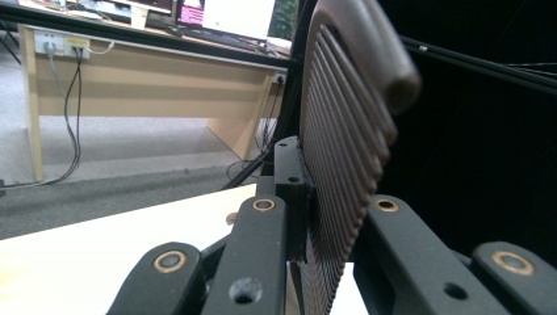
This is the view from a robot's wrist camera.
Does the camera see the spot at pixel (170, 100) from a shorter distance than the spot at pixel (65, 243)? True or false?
False
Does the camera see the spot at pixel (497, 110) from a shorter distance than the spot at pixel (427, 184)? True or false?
True
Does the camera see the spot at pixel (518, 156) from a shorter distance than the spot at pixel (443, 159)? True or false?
True
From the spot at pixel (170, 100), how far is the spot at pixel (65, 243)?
Roughly 128.7 cm
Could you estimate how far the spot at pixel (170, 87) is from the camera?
Roughly 148.7 cm
